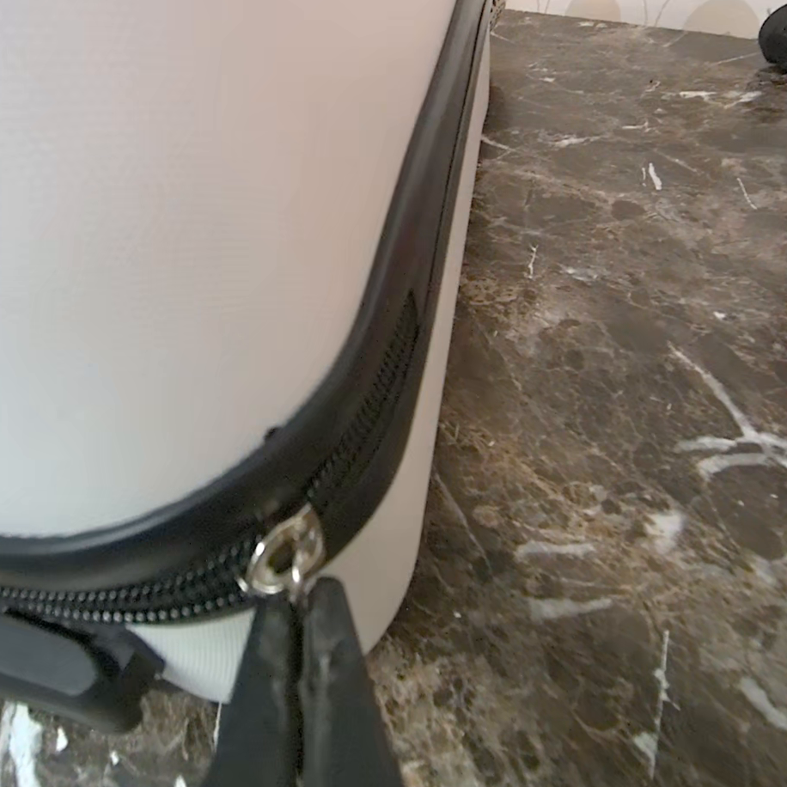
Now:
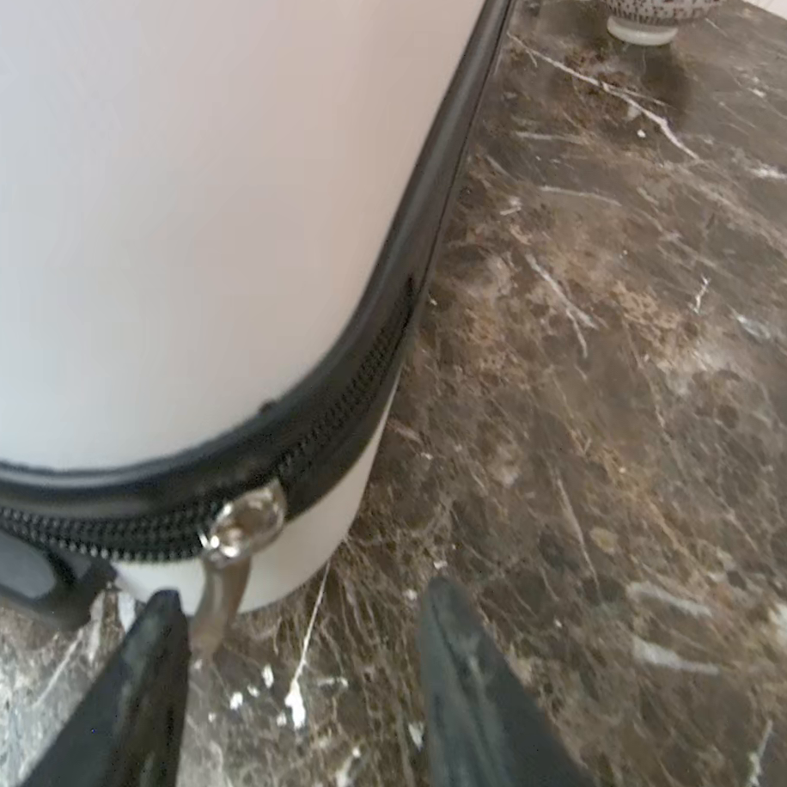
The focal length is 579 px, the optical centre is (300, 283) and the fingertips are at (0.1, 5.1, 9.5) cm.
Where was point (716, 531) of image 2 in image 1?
[585, 468]
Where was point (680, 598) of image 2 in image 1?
[564, 544]
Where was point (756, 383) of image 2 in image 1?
[593, 322]
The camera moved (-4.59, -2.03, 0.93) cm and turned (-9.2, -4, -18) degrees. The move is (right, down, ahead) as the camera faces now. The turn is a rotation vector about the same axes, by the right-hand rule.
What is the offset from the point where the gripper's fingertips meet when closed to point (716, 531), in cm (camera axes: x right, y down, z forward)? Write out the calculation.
Match in image 1: (585, 468)
Lens distortion: small
Without the rotation = (585, 468) rotated by (9.2, 4, 18) degrees = (564, 458)
Disparity in x = 564 − 716 = -152 px
Pixels from centre = 564 − 300 = 264 px
Depth = (focal length × move right − pixels from centre × move ahead) / disparity = (579 × (-4.59) − 264 × 0.93) / (-152) = (-2657.61 − 245.52) / (-152) = -2903.13 / (-152) = 19.1 cm
Right of the camera ≈ 13.8 cm
Down from the camera ≈ 7.7 cm
Offset = (right, down, depth) − fingertips = (13.8, 7.7, 19.1) − (0.1, 5.1, 9.5) = (13.7, 2.6, 9.6) cm
Would closing now pinch that exact spot? no
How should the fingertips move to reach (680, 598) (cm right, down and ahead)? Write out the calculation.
Match in image 1: (564, 544)
Lens distortion: small
Without the rotation = (564, 544) rotated by (9.2, 4, 18) degrees = (517, 516)
Disparity in x = 517 − 680 = -163 px
Pixels from centre = 517 − 300 = 217 px
Depth = (focal length × move right − pixels from centre × move ahead) / disparity = (579 × (-4.59) − 217 × 0.93) / (-163) = (-2657.61 − 201.81) / (-163) = -2859.42 / (-163) = 17.5 cm
Right of the camera ≈ 11.5 cm
Down from the camera ≈ 8.9 cm
Offset = (right, down, depth) − fingertips = (11.5, 8.9, 17.5) − (0.1, 5.1, 9.5) = (11.4, 3.8, 8.0) cm
Would closing now pinch that exact spot? no
